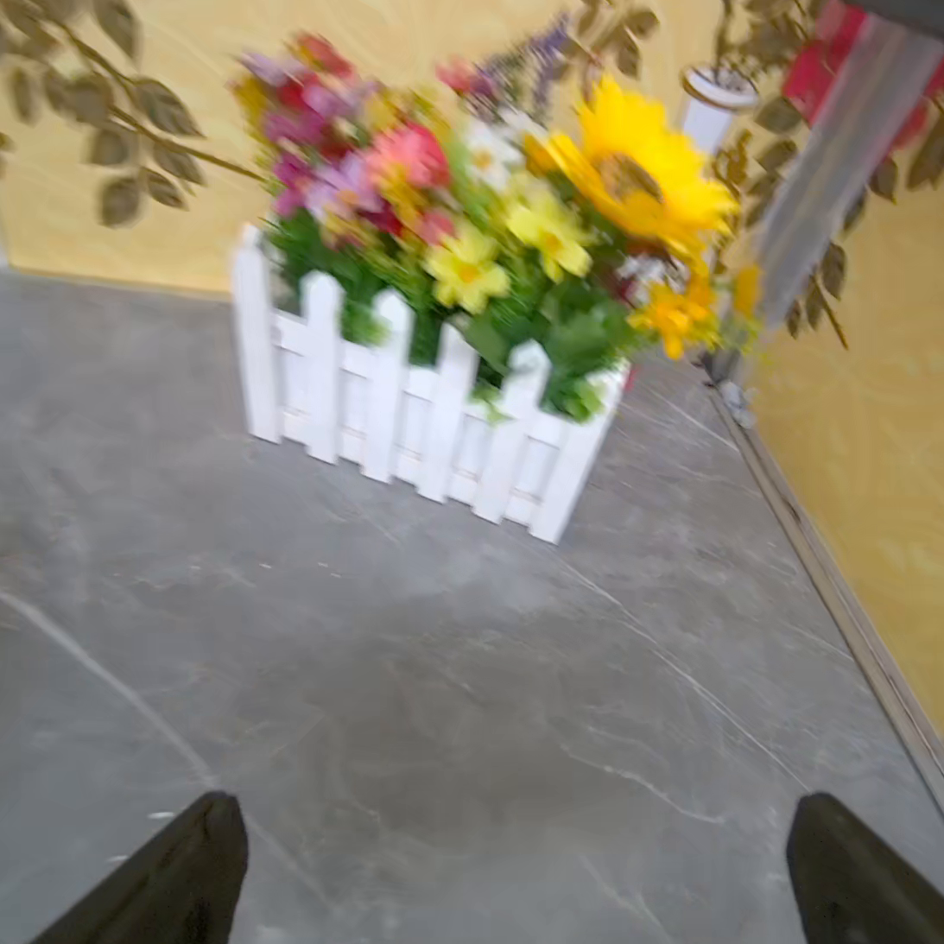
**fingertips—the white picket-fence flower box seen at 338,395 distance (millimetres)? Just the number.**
277

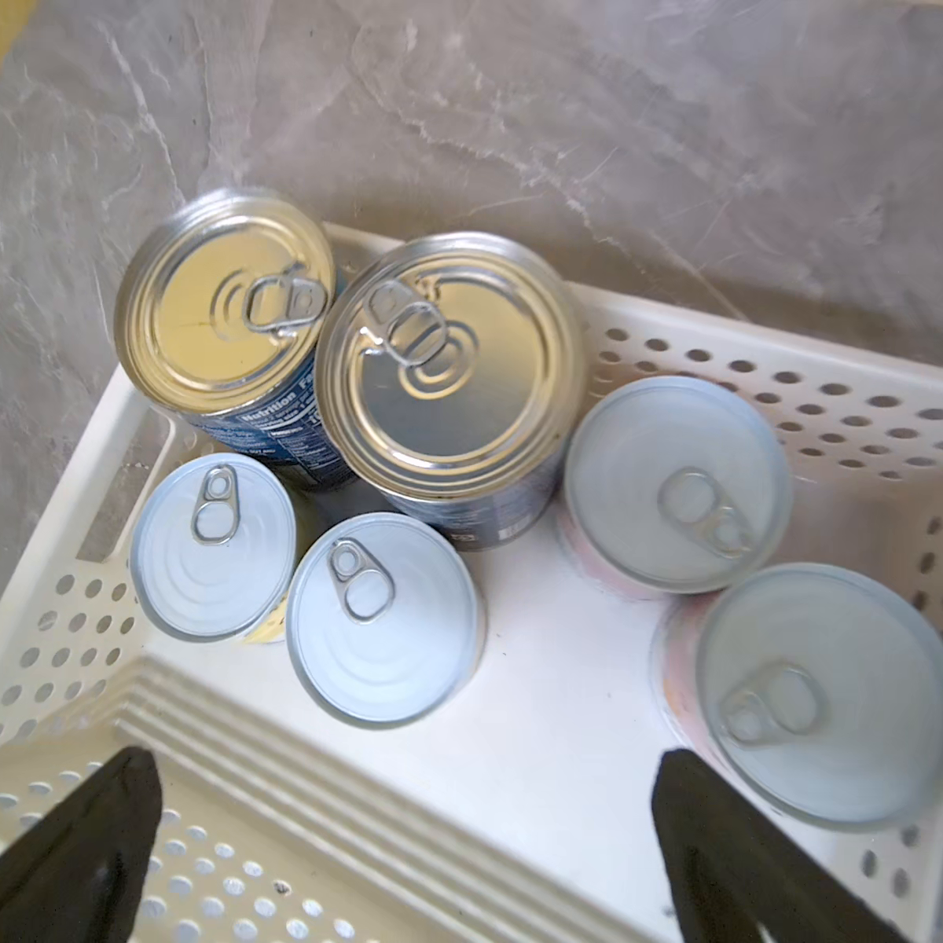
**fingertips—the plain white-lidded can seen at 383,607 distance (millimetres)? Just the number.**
107

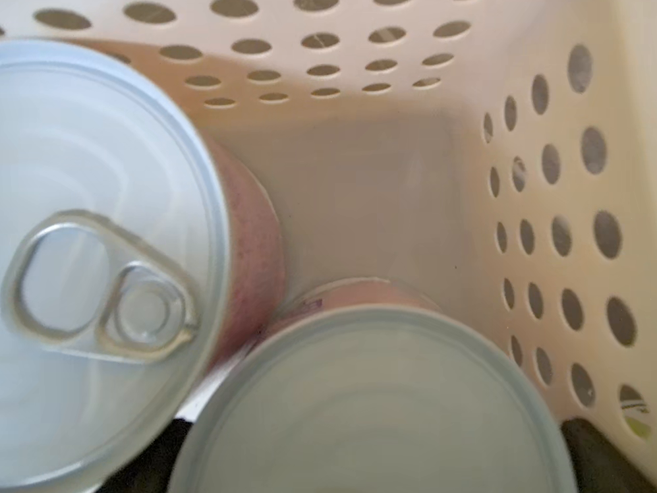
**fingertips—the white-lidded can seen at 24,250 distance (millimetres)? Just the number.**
75

